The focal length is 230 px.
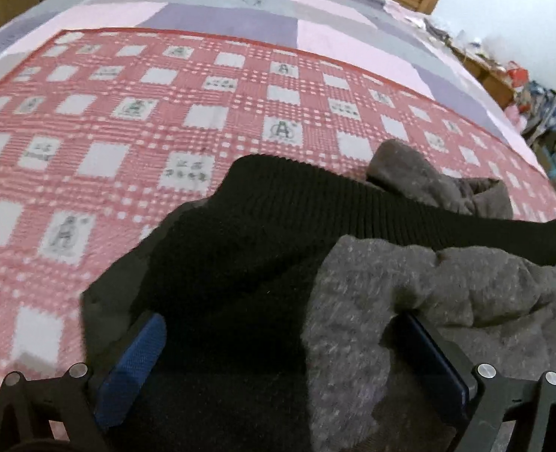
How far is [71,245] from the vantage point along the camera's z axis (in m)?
0.11

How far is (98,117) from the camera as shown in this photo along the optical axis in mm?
154

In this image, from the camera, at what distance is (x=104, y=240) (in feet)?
0.39

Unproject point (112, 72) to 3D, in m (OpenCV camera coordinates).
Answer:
(-0.185, -0.171, 0.185)

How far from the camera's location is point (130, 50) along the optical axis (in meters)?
0.21

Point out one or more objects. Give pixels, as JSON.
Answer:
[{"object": "black ribbed knit band", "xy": [319, 204]}]

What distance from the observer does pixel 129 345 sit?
0.07m

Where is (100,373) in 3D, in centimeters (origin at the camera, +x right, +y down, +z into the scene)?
(-5.7, 4.8, 5.2)

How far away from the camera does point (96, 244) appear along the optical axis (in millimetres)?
115

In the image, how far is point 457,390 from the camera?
0.05 m

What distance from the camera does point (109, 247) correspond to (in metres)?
0.12

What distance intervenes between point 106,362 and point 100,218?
3.84 inches
